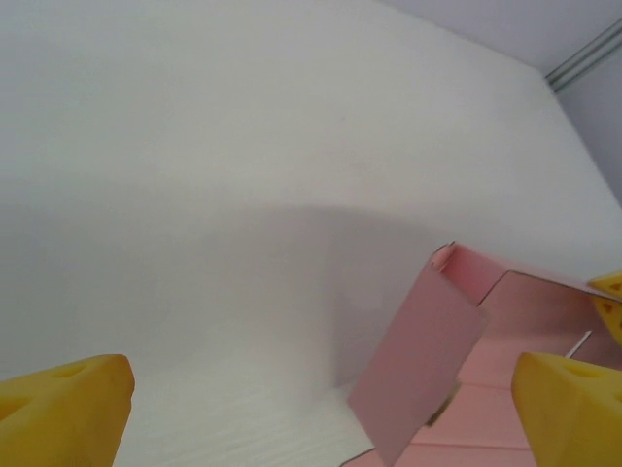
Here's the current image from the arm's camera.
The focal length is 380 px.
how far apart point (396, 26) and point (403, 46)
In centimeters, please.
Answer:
approx 3.4 centimeters
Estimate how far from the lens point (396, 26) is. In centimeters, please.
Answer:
That's 48.1 centimeters.
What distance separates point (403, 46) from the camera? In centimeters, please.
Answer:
It's 46.9 centimeters away.
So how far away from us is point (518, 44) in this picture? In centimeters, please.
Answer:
Maybe 64.0 centimeters.
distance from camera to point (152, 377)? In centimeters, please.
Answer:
Close to 18.0 centimeters.
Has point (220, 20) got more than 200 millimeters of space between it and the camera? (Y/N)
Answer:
Y
